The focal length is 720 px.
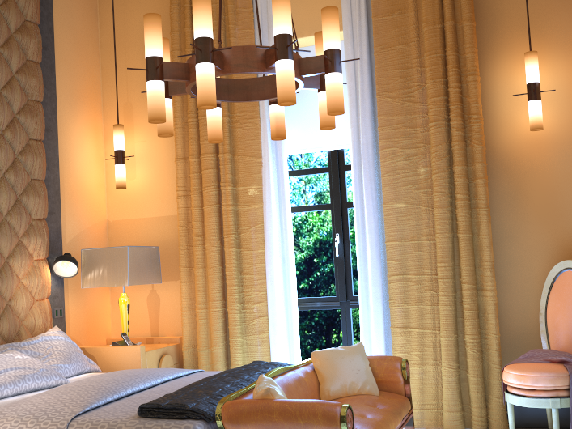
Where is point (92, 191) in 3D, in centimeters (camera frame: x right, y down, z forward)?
(-163, -19, 603)

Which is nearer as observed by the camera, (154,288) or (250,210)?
(250,210)

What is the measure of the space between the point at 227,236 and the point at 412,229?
1424mm

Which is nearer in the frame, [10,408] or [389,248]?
[10,408]

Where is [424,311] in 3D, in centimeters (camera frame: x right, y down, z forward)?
(99, 69, 513)

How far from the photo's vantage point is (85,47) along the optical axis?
20.0ft

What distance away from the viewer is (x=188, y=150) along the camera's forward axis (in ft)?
19.0

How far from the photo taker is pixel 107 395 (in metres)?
3.78

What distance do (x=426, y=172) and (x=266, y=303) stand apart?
5.13 ft

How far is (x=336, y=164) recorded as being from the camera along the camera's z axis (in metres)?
5.78

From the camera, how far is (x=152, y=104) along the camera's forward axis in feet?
11.5

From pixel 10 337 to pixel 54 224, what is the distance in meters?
0.97

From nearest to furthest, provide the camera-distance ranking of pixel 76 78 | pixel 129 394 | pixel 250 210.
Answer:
pixel 129 394 < pixel 250 210 < pixel 76 78

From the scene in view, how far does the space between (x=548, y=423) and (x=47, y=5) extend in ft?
15.6

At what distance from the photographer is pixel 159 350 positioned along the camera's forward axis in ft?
18.0

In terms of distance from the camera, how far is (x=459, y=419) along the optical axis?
16.2 feet

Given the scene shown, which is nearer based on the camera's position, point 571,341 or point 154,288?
point 571,341

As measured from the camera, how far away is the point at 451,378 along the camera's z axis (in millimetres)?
4939

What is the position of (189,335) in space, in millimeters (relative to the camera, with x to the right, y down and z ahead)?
(-765, 962, 5677)

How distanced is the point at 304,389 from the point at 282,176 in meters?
2.00

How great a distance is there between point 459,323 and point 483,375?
0.39 m

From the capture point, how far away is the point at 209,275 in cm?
560

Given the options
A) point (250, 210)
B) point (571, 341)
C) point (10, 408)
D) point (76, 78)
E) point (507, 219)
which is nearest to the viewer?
point (10, 408)
